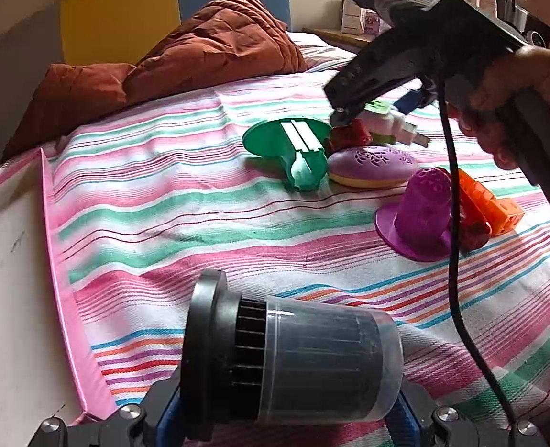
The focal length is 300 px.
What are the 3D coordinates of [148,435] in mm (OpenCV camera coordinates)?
(-36, 55, 59)

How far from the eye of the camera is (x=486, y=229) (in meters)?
0.15

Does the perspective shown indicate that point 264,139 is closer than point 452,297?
No

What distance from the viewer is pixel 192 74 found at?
15.15 inches

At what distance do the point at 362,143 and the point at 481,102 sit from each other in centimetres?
9.6

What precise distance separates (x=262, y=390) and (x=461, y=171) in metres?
0.22

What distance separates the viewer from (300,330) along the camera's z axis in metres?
0.08

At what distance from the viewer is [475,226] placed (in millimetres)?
157

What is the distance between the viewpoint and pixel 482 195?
0.596ft

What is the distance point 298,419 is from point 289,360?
0.02 metres

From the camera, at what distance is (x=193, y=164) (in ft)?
0.78

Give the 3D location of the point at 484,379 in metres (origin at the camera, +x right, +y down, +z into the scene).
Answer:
(0.096, 0.066, 0.094)

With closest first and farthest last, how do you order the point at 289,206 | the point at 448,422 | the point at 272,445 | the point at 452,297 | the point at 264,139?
the point at 448,422 < the point at 272,445 < the point at 452,297 < the point at 289,206 < the point at 264,139

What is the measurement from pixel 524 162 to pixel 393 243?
99mm

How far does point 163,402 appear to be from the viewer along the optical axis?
0.07m

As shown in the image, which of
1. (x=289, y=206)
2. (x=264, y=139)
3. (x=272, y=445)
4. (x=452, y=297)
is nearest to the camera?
(x=272, y=445)

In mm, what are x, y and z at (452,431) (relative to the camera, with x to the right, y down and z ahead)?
(48, 54, 53)

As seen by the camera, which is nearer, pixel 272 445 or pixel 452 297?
pixel 272 445

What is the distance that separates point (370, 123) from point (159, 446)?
0.852 feet

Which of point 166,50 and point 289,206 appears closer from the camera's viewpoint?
point 289,206

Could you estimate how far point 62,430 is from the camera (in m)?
0.05

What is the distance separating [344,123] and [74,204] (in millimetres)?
217

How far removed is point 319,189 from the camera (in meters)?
0.21
